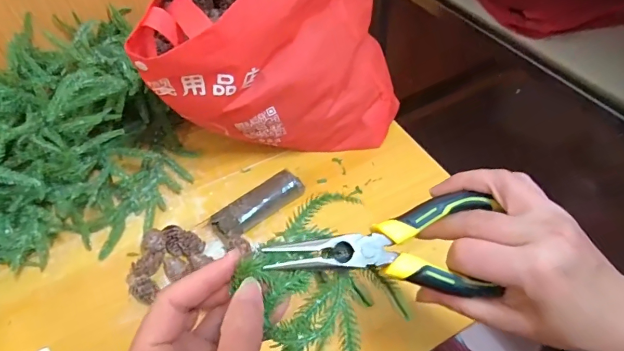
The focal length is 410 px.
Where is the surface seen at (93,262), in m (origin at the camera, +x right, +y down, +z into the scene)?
(-0.244, 0.097, 0.459)

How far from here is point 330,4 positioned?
0.481 meters

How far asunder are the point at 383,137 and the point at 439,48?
349 millimetres

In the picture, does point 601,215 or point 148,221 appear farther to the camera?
point 601,215

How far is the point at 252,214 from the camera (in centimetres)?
46.3

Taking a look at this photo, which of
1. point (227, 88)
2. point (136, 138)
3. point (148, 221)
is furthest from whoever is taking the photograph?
point (136, 138)

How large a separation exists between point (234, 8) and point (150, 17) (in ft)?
0.257

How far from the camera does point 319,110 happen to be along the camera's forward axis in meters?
0.505

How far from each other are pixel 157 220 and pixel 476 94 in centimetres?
60.2

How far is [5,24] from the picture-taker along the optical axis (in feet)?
1.852

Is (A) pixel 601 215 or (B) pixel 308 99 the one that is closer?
(B) pixel 308 99

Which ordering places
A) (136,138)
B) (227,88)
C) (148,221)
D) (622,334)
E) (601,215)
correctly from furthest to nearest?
(601,215)
(136,138)
(148,221)
(227,88)
(622,334)

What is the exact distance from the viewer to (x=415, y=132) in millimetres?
966

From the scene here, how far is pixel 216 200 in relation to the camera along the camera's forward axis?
19.92 inches

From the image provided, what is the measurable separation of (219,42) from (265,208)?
194 millimetres

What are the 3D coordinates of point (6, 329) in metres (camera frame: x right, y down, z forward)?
(-0.305, 0.154, 0.410)

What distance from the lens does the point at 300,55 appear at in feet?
1.531

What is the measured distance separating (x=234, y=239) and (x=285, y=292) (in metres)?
0.236

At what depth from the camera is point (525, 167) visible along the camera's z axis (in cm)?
74.0

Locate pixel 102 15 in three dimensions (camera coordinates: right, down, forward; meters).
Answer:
(-0.311, -0.238, 0.611)

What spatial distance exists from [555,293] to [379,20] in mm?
798

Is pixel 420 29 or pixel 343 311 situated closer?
pixel 343 311

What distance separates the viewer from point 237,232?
1.474ft
